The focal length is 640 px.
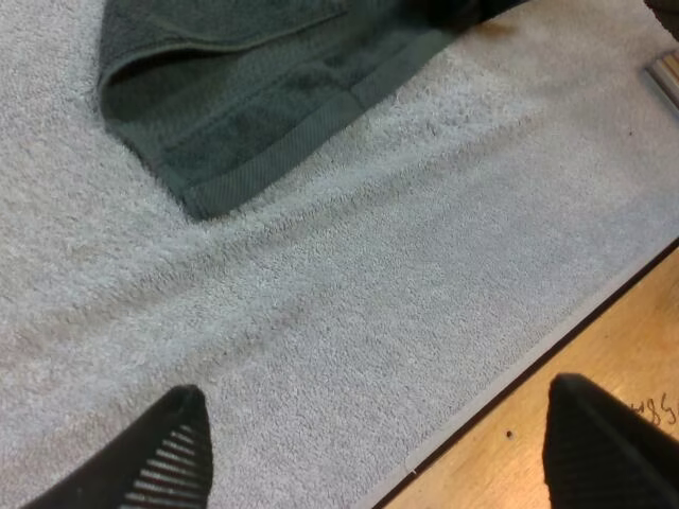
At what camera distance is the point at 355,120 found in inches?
16.11

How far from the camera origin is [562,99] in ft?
1.639

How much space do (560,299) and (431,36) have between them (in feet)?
0.682

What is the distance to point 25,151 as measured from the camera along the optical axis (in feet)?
1.043

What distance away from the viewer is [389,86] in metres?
0.432

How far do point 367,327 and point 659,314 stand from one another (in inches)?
8.70

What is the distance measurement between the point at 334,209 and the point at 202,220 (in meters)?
0.078

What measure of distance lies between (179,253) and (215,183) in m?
0.046

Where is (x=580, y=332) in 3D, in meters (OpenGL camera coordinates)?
(0.144, -0.042, -0.410)

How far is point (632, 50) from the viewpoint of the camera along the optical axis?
565mm

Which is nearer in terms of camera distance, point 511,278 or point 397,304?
point 397,304

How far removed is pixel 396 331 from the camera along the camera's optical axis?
35.8 centimetres

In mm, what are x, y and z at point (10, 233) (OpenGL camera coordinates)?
(-157, 15, -299)

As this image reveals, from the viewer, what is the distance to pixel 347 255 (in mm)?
366

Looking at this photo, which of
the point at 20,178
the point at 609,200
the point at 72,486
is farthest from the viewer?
the point at 609,200

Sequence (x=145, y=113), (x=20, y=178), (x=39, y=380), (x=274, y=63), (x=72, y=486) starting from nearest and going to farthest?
1. (x=72, y=486)
2. (x=39, y=380)
3. (x=20, y=178)
4. (x=145, y=113)
5. (x=274, y=63)

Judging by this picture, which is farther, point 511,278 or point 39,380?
point 511,278

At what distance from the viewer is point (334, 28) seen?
0.432 meters

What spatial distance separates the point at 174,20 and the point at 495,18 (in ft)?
0.836

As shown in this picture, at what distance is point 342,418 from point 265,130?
170mm

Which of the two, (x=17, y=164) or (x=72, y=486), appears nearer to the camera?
(x=72, y=486)

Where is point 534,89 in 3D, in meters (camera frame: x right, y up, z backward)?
(0.136, 0.133, -0.491)

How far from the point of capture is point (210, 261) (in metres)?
0.331
